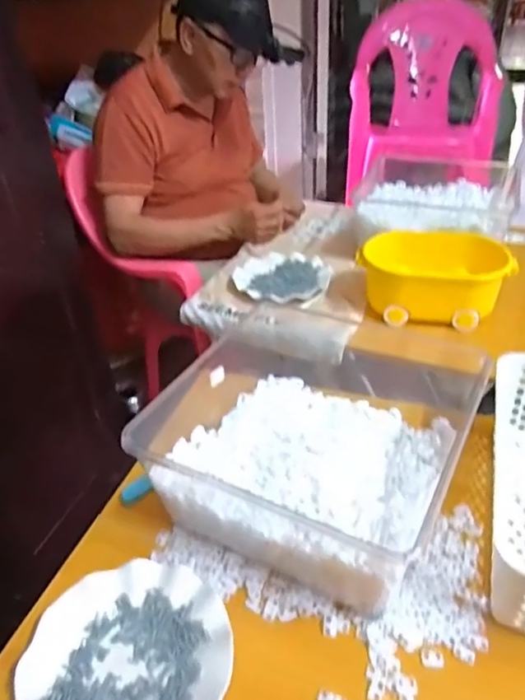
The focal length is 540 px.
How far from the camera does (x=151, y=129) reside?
1.150 m

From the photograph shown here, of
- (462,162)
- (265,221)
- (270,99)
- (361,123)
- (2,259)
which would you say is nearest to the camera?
(2,259)

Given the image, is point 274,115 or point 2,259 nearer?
point 2,259

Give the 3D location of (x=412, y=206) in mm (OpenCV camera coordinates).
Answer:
(301, -288, 1085)

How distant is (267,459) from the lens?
1.951 ft

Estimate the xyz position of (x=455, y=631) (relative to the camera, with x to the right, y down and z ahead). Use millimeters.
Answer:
(177, 258, 496)

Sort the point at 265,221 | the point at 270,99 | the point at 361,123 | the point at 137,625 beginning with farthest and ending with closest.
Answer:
the point at 270,99
the point at 361,123
the point at 265,221
the point at 137,625

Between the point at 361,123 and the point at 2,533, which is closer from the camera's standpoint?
the point at 2,533

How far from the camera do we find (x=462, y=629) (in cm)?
49.7

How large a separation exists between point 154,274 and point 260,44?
512 millimetres

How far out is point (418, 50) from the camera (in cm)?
238.3

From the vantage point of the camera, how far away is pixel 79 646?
0.502m

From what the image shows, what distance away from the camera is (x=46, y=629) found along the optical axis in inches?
19.87

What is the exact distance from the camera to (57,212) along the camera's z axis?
2.852ft

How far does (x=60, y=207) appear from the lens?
2.863 feet

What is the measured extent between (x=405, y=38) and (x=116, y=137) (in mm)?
1807

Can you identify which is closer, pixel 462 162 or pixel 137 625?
pixel 137 625

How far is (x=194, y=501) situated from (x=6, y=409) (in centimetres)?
49.3

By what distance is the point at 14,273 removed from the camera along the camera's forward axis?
81.6 centimetres

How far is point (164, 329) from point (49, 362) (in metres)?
0.568

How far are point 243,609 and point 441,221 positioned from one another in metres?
0.831

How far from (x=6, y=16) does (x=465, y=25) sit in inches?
86.67

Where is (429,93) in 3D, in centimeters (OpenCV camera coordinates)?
(74.4, -113.9, 240.5)
